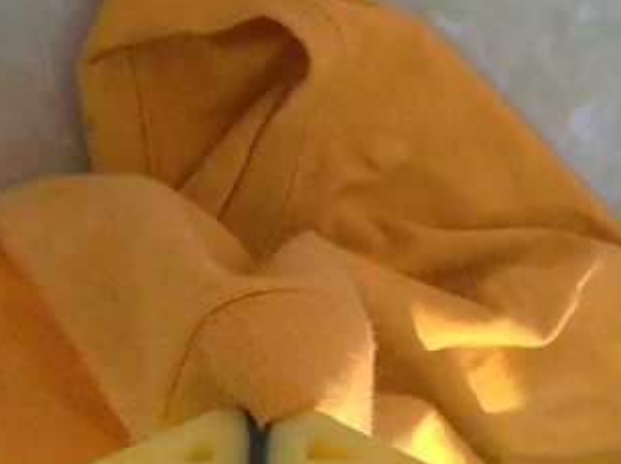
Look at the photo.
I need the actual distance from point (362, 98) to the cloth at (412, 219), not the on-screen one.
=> Looks like 5.3 centimeters.
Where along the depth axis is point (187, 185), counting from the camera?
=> It's roughly 24.1 centimeters from the lens.
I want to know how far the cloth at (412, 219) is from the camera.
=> Looks like 29.7 centimeters.
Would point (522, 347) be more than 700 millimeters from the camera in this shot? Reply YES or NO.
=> NO
